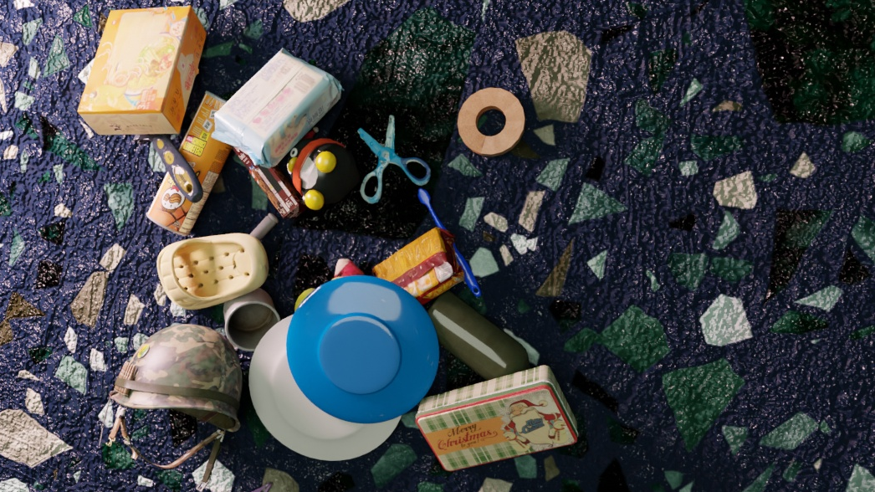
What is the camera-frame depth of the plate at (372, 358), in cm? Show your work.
Edges: (285, 349), (439, 349)
Physical span across the line of sight ≈ 22.0 cm
Span in pixels = 439 − 285 = 154 px
Focal length ≈ 770 px
Depth = focal length × physical span ÷ span in pixels = 770 × 22.0 ÷ 154 = 110.0 cm
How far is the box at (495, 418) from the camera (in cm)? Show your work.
Edges: (424, 438), (566, 400)
Physical span across the line of sight ≈ 20.7 cm
Span in pixels = √((566 − 424)² + (438 − 400)²) = 147 px
Depth = focal length × physical span ÷ span in pixels = 770 × 20.7 ÷ 147 = 108.4 cm
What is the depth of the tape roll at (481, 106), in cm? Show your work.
Edges: (491, 87), (491, 156)
Physical span across the line of sight ≈ 10.0 cm
Span in pixels = 156 − 87 = 69 px
Depth = focal length × physical span ÷ span in pixels = 770 × 10.0 ÷ 69 = 111.6 cm
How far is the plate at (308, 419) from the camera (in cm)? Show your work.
Edges: (261, 338), (380, 445)
Physical span across the line of sight ≈ 24.0 cm
Span in pixels = √((380 − 261)² + (445 − 338)²) = 160 px
Depth = focal length × physical span ÷ span in pixels = 770 × 24.0 ÷ 160 = 115.5 cm
